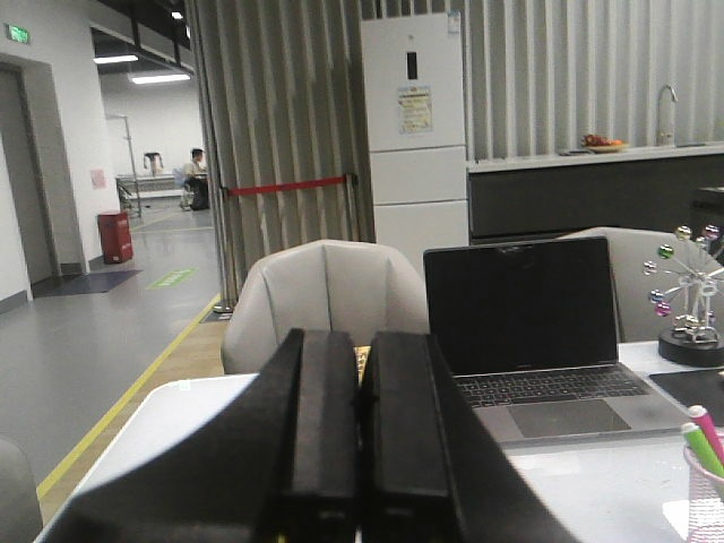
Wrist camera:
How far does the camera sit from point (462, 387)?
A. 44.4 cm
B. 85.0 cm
B.
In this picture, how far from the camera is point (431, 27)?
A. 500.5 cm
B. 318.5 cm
B.
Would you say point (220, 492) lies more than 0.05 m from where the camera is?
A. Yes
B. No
A.
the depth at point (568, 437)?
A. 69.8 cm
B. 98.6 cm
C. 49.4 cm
A.
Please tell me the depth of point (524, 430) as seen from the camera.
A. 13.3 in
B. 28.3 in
B.
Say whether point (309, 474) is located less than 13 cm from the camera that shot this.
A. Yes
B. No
A.
